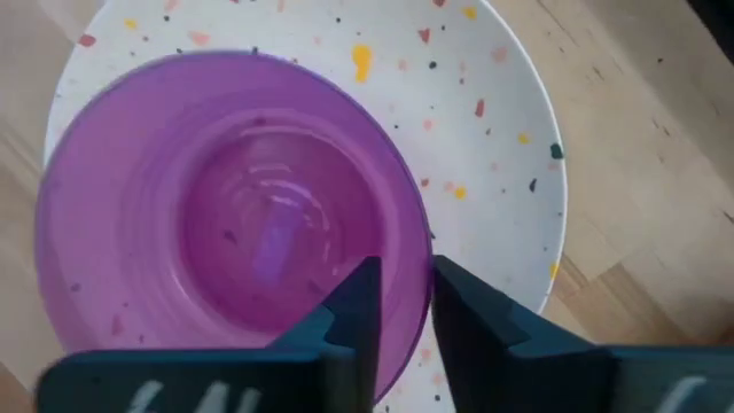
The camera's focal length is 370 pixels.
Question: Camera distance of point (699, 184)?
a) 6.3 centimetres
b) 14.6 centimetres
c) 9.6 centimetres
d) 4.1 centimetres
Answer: b

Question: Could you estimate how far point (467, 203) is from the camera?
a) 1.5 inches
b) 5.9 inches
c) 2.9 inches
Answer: b

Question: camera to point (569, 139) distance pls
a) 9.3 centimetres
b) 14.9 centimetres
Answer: b

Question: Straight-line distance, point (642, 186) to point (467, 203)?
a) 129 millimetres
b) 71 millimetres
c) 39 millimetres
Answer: b

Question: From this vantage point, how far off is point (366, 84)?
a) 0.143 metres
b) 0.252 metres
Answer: a

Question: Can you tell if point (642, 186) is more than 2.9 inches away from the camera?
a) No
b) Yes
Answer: b

